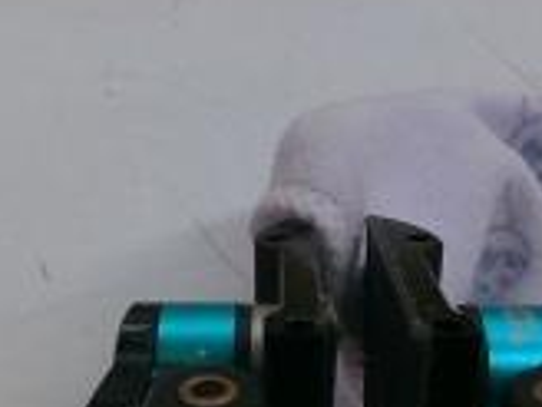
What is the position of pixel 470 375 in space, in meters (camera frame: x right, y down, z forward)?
(0.022, 0.019, 0.078)

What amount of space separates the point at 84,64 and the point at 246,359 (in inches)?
6.81

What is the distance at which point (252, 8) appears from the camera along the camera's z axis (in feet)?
0.899

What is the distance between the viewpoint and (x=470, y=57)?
27.7 cm

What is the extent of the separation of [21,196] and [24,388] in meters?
0.058

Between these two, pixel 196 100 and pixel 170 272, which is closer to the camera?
pixel 170 272

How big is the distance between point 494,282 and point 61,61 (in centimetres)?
15.1

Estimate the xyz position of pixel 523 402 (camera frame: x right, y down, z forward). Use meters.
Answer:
(0.025, 0.019, 0.069)

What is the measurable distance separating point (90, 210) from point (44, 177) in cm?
1.8

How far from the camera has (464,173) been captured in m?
0.162

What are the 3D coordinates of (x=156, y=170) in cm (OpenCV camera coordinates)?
(-3.3, -0.9, 20.8)

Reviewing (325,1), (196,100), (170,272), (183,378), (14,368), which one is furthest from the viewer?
(325,1)

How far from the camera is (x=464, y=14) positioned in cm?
29.7

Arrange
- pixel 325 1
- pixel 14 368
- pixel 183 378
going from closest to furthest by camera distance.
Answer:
pixel 183 378
pixel 14 368
pixel 325 1

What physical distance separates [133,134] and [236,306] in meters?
0.138

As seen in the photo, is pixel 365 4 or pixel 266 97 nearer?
pixel 266 97

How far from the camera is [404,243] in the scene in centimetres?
10.0

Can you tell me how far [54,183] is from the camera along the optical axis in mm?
198

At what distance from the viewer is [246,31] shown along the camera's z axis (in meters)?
0.262

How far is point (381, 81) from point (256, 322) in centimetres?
18.5

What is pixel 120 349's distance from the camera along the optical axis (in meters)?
0.084

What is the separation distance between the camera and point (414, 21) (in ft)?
0.940

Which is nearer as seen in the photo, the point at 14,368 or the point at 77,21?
the point at 14,368
